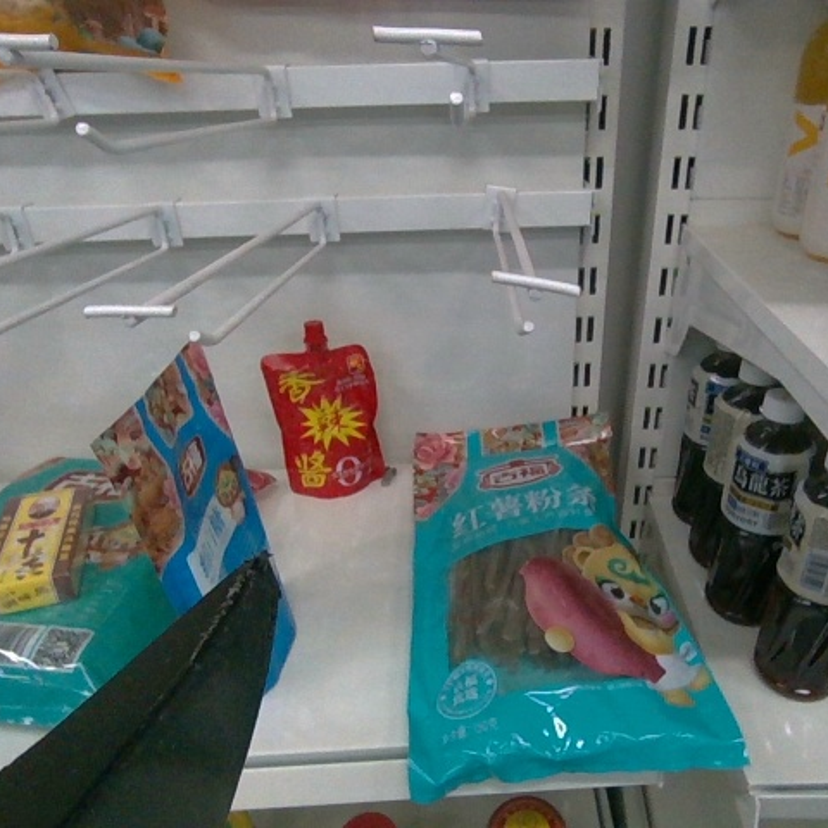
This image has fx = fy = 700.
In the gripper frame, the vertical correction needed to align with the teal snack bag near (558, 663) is 281mm down.
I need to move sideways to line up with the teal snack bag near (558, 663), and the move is 34mm to the right.
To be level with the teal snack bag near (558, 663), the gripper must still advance 228mm.
